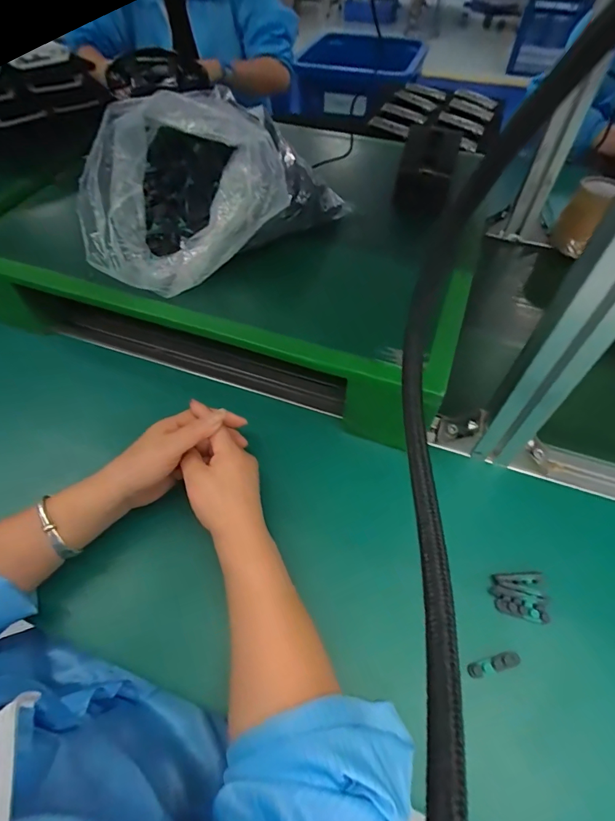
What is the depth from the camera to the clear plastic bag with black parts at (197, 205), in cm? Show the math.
Edges: (77, 205), (351, 205)
Actual size across the line of sight ≈ 30.2 cm
Apparent size = 351 - 77 = 274 px
Focal length ≈ 410 px
Depth = focal length · actual size / apparent size = 410 · 30.2 / 274 = 45.2 cm
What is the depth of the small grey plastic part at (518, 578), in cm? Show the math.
Edges: (490, 579), (541, 578)
Actual size across the line of sight ≈ 4.6 cm
Apparent size = √((541 - 490)² + (579 - 578)²) = 51 px
Depth = focal length · actual size / apparent size = 410 · 4.6 / 51 = 37.0 cm
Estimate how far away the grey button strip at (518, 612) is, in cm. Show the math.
Edges: (493, 601), (549, 617)
Actual size across the line of sight ≈ 5.0 cm
Apparent size = √((549 - 493)² + (617 - 601)²) = 58 px
Depth = focal length · actual size / apparent size = 410 · 5.0 / 58 = 35.3 cm
